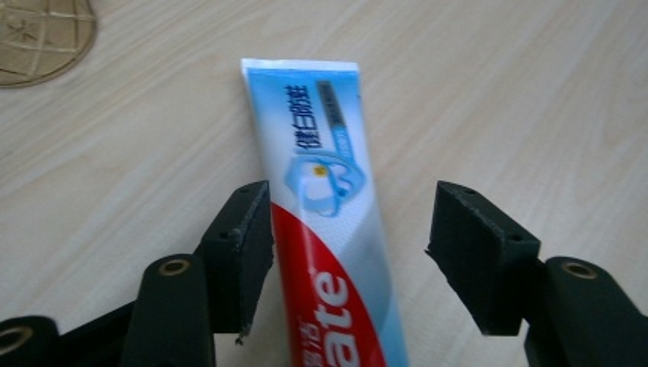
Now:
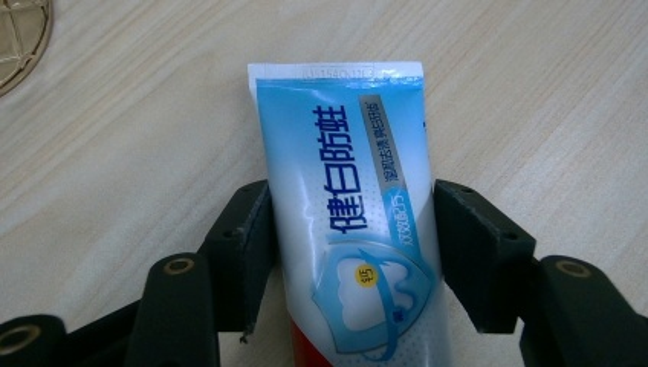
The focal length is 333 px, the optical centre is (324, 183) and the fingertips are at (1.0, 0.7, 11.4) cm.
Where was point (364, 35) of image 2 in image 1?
[320, 48]
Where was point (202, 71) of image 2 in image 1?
[207, 66]
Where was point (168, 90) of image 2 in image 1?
[182, 78]
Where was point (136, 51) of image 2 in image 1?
[159, 52]
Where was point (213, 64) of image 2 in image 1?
[215, 63]
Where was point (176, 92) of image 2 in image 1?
[188, 79]
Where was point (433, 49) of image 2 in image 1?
[366, 58]
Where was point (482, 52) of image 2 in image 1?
[398, 61]
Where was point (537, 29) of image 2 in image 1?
[432, 49]
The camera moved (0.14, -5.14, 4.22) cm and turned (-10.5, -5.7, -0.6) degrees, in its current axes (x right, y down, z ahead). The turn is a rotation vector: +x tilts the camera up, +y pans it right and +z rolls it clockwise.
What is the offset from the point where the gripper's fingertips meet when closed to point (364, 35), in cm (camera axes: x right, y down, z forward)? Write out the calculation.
Same point in image 1: (320, 48)
Lens distortion: small
Without the rotation = (320, 48) rotated by (10.5, 5.7, 0.6) degrees = (356, -30)
Parallax in y = -30 − 35 = -65 px
Pixels from centre = -30 − 183 = -213 px
Depth = (focal length × move down − pixels from centre × move ahead) / parallax = (333 × (-5.14) − (-213) × 4.22) / (-65) = (-1711.62 − (-898.86)) / (-65) = -812.76 / (-65) = 12.5 cm
Right of the camera = (x − centre x) × depth / focal length = (364 − 324) × 12.5 / 333 = 1.5 cm
Down from the camera = (y − centre y) × depth / focal length = (35 − 183) × 12.5 / 333 = -5.6 cm
Offset = (right, down, depth) − fingertips = (1.5, -5.6, 12.5) − (1.0, 0.7, 11.4) = (0.5, -6.3, 1.1) cm
Is that point where the fingertips would close? no
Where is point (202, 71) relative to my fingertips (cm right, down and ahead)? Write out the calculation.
Same point in image 1: (207, 66)
Lens distortion: small
Without the rotation = (207, 66) rotated by (10.5, 5.7, 0.6) degrees = (236, -4)
Parallax in y = -4 − 71 = -75 px
Pixels from centre = -4 − 183 = -187 px
Depth = (focal length × move down − pixels from centre × move ahead) / parallax = (333 × (-5.14) − (-187) × 4.22) / (-75) = (-1711.62 − (-789.14)) / (-75) = -922.48 / (-75) = 12.3 cm
Right of the camera = (x − centre x) × depth / focal length = (202 − 324) × 12.3 / 333 = -4.5 cm
Down from the camera = (y − centre y) × depth / focal length = (71 − 183) × 12.3 / 333 = -4.1 cm
Offset = (right, down, depth) − fingertips = (-4.5, -4.1, 12.3) − (1.0, 0.7, 11.4) = (-5.5, -4.8, 0.9) cm
Is that point where the fingertips would close? no
